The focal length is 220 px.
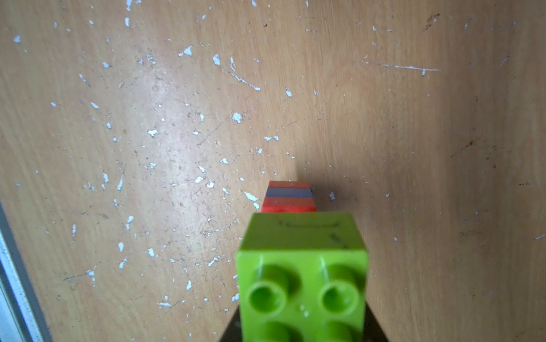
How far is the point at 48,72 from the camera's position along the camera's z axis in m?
0.217

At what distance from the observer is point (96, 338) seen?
10.46 inches

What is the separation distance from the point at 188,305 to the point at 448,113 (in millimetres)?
324

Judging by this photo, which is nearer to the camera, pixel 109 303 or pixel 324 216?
pixel 324 216

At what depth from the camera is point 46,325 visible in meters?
0.265

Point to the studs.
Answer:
(271, 298)

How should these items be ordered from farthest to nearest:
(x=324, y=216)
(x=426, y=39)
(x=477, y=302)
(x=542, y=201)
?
(x=477, y=302), (x=542, y=201), (x=426, y=39), (x=324, y=216)

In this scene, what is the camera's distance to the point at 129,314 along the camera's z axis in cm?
25.9

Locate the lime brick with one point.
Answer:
(303, 274)

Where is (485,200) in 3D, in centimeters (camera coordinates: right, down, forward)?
(22.5, 2.9, 21.6)

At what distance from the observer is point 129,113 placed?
21.9 cm

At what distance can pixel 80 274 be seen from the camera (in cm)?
25.3

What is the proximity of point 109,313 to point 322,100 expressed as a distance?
301 mm

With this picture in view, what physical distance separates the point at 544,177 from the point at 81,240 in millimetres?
481

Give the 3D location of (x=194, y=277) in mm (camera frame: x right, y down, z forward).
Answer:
(-80, 103, 247)

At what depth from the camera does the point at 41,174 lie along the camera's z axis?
235mm

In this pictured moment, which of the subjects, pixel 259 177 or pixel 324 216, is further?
pixel 259 177

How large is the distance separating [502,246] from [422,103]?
0.176 m

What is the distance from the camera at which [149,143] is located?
22.3 cm
